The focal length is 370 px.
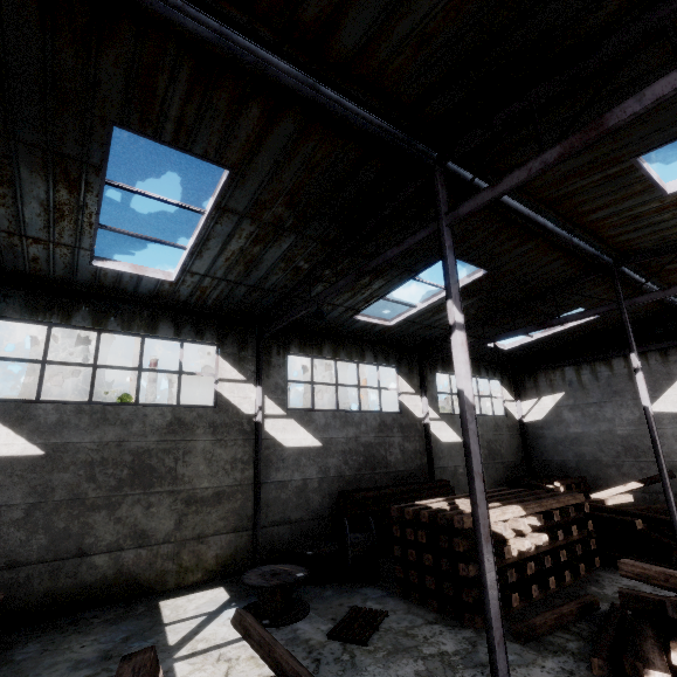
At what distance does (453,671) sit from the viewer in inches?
233

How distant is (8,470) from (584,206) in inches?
571

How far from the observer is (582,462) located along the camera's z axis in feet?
60.5

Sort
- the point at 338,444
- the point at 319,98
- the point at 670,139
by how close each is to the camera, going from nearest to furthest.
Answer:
the point at 319,98, the point at 670,139, the point at 338,444

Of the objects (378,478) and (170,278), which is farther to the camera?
(378,478)

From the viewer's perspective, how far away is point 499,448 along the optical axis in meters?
19.5

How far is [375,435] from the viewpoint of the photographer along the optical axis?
14.9 meters

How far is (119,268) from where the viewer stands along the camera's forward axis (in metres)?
9.38

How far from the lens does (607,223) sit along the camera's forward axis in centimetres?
950

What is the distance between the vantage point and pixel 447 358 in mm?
18757

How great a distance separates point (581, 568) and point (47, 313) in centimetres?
1518

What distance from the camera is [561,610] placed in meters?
7.40

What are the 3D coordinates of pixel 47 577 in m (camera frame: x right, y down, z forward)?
(-6.66, 5.47, 8.26)

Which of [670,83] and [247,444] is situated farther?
[247,444]

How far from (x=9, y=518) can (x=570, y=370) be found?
2252 centimetres

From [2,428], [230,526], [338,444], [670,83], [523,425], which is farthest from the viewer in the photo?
[523,425]

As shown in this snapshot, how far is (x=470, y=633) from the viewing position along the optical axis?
7.12 m

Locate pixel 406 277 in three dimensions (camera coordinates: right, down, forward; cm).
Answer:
(203, -180, 1134)

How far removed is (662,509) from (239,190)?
1590 centimetres

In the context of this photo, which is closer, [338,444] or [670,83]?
[670,83]

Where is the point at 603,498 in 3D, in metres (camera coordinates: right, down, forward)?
(9.79, 5.94, 13.92)

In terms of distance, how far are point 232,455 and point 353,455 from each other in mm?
4744

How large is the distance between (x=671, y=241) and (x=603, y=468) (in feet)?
39.1
